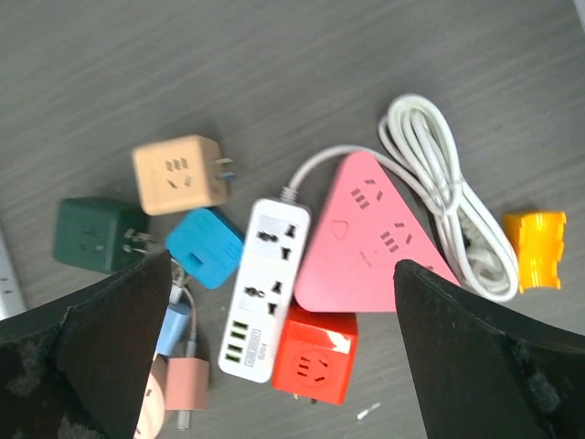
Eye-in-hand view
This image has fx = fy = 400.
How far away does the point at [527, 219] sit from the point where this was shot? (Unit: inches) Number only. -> 12.0
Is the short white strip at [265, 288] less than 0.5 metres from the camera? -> yep
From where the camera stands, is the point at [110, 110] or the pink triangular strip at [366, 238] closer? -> pink triangular strip at [366, 238]
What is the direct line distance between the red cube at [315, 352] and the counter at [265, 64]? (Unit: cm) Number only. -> 24.9
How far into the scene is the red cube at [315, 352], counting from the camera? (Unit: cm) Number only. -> 30.6
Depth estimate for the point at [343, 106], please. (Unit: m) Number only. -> 0.346
